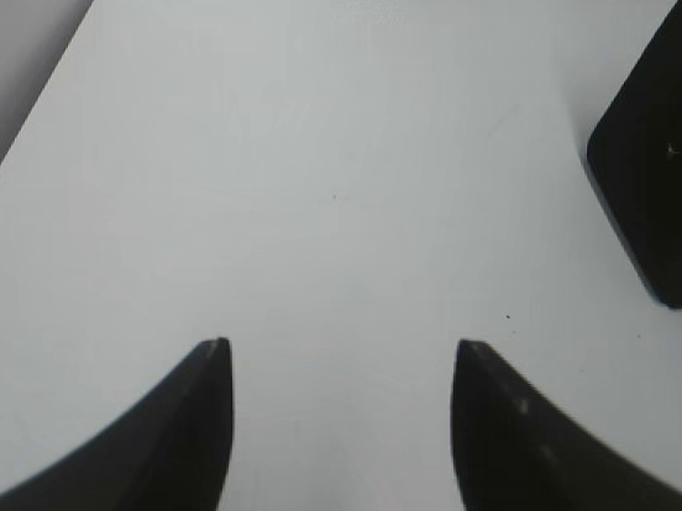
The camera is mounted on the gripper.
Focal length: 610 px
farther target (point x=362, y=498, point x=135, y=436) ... Point x=362, y=498.
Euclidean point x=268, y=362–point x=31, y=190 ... 9.6 in.
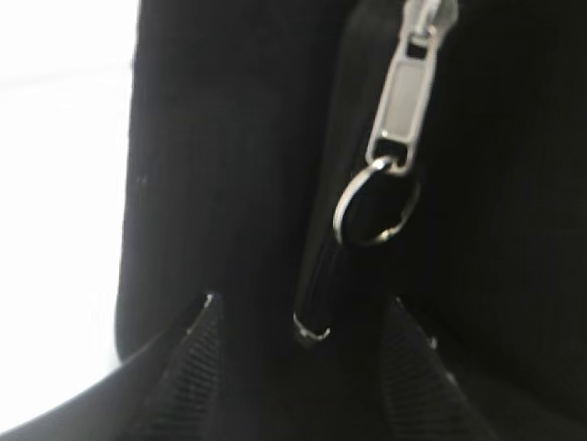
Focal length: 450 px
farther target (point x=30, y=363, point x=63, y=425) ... Point x=30, y=363.
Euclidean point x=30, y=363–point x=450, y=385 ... 6.1 in.
